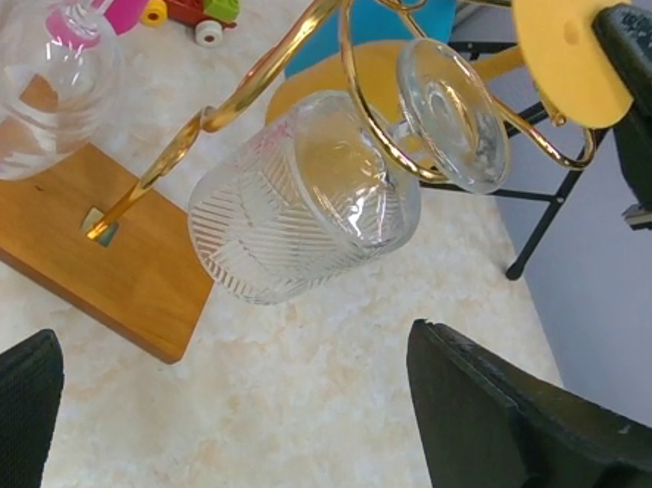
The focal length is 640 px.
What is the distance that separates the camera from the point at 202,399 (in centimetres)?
50.7

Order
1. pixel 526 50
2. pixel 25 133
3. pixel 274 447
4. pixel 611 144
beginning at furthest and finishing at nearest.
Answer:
1. pixel 611 144
2. pixel 274 447
3. pixel 25 133
4. pixel 526 50

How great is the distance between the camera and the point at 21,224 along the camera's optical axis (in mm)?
433

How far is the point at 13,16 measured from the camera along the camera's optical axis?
0.24 m

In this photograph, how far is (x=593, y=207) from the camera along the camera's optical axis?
35.50 inches

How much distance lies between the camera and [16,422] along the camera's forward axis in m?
0.11

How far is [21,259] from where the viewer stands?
42.5 cm

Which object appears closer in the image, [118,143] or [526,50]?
[526,50]

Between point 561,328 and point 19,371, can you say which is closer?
point 19,371

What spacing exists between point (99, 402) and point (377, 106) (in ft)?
1.12

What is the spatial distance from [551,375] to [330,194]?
0.73 meters

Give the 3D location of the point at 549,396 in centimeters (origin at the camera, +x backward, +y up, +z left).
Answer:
(-10.4, -2.4, -3.4)

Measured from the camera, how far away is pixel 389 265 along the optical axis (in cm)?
72.0

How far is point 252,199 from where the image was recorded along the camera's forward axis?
0.24 m

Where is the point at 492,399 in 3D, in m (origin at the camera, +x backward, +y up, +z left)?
(-0.104, -0.025, -0.026)

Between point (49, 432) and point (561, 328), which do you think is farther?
point (561, 328)

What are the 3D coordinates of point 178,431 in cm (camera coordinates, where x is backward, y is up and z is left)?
(-48.2, -14.6, 11.5)

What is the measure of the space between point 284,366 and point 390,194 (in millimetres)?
368

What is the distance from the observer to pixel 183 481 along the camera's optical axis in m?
0.47

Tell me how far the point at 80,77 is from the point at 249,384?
34.5cm

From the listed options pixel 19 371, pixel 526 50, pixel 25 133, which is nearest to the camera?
pixel 19 371

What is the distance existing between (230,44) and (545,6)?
0.49 m

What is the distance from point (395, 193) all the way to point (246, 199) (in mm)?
55
